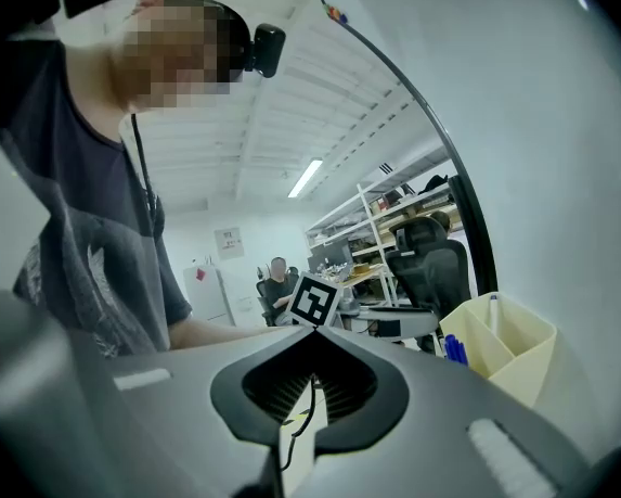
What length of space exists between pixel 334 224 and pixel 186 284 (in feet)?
9.57

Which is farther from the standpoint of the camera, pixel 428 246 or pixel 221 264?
pixel 221 264

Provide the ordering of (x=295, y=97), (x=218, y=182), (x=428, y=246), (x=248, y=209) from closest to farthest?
(x=428, y=246) → (x=295, y=97) → (x=218, y=182) → (x=248, y=209)

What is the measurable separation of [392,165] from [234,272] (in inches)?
172.78

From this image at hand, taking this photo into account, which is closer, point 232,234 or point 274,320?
point 274,320

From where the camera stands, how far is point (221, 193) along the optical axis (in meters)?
2.81

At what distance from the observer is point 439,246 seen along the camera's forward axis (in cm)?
60.5

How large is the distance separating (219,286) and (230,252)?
668mm

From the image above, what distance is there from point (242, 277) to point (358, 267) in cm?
190.2

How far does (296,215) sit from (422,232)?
119.04 inches

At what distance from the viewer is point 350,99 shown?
4.981ft

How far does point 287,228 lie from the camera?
3338 mm

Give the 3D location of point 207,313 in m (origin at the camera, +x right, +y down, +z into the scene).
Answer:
(-1.462, 0.906, 2.057)

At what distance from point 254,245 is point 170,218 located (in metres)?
1.61

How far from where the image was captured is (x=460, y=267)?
554 mm

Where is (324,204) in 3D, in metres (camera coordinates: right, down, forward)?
(0.320, -1.016, 3.694)

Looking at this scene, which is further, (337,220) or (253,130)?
(337,220)

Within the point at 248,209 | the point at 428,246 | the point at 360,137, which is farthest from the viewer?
the point at 248,209

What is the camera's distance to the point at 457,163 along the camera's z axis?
0.17 m

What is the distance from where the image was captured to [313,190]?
147.03 inches

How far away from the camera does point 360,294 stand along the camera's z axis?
2.84 m

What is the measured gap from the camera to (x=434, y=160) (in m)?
1.48

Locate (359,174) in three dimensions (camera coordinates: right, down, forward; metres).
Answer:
(0.853, -1.317, 2.695)
